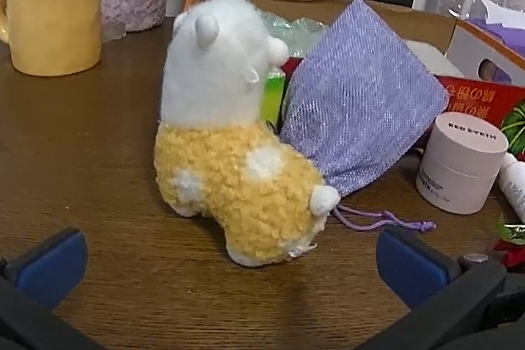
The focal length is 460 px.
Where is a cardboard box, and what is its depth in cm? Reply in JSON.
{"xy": [524, 105], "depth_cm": 31.8}
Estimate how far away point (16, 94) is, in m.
0.37
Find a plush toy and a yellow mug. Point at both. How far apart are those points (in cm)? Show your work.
Plush toy: at (219, 164), depth ≈ 22.2 cm
Yellow mug: at (49, 20), depth ≈ 38.2 cm
Difference in the image plane ≈ 19.4 cm
Depth difference = 38.2 - 22.2 = 16.0 cm
Distance = sqrt(difference in the image plane^2 + depth difference^2) = sqrt(19.4^2 + 16.0^2) = 25.1 cm
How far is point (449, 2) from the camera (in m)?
0.59
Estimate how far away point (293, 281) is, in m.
0.22
